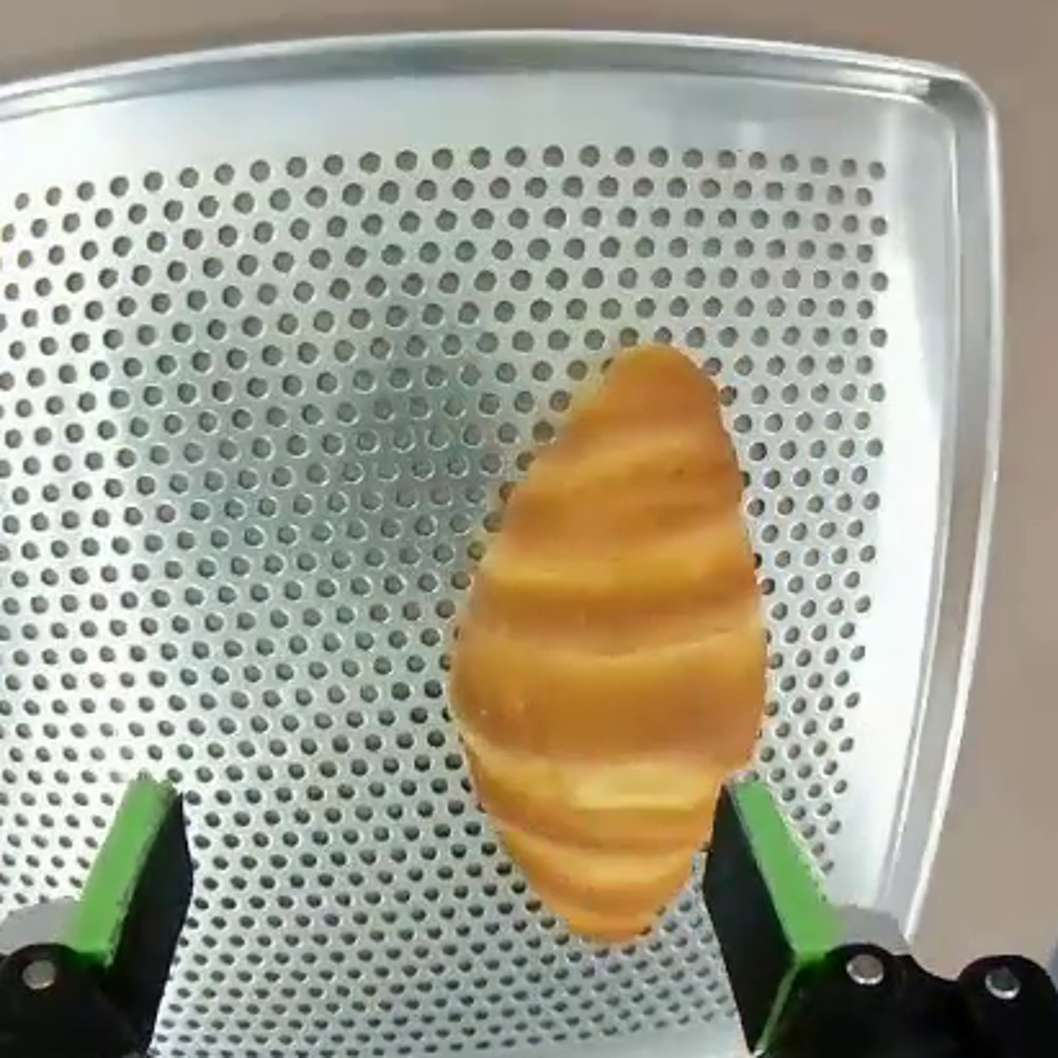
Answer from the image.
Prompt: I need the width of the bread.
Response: ~6.6 cm

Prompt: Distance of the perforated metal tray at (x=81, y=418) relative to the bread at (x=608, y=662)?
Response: ~13.1 cm

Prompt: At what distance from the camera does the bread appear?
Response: ~18.2 cm

